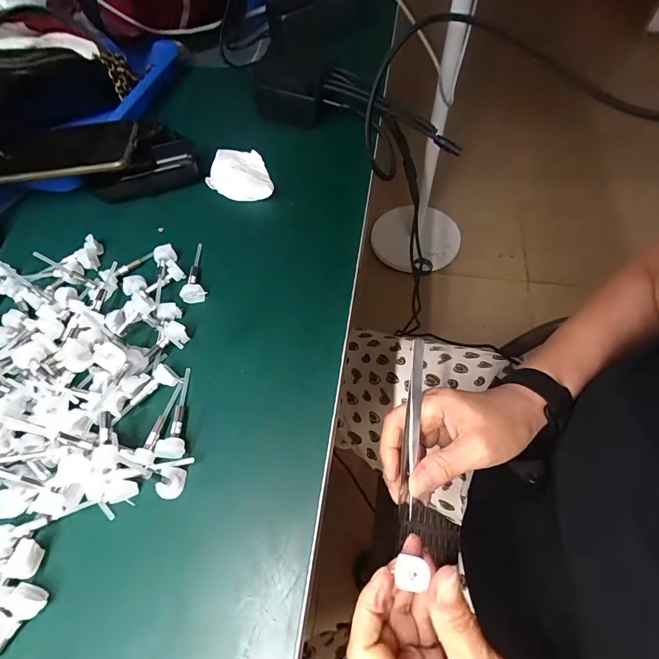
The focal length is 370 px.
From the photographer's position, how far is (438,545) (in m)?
0.509

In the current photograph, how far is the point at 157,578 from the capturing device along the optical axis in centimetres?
22.6

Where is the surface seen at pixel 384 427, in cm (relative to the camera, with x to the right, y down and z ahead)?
(4.2, 7.5, 28.4)

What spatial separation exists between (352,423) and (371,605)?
32.0 centimetres

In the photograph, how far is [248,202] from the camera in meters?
0.372

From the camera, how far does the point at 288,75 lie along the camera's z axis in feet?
1.860

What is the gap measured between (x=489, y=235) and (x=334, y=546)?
0.958 metres

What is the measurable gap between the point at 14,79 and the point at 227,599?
1.732 feet

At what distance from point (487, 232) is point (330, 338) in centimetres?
96.8

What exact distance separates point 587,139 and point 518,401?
1.002 meters

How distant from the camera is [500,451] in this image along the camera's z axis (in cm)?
26.7

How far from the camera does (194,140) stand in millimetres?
425

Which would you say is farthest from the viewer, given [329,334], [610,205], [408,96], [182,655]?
[610,205]

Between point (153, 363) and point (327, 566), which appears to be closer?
point (153, 363)

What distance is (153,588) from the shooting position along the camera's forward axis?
22.3cm

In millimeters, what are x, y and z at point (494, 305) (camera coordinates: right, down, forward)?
(504, -74, 1142)

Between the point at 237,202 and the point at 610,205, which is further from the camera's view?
the point at 610,205

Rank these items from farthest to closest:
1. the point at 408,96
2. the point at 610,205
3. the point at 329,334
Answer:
the point at 610,205 > the point at 408,96 > the point at 329,334

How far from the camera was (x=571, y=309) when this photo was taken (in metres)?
1.169

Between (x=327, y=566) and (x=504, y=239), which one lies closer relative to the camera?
(x=327, y=566)

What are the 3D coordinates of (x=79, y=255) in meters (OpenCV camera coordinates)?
(-0.229, -0.068, 0.343)

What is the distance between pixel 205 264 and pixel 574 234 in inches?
43.13

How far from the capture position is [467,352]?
1.666 feet
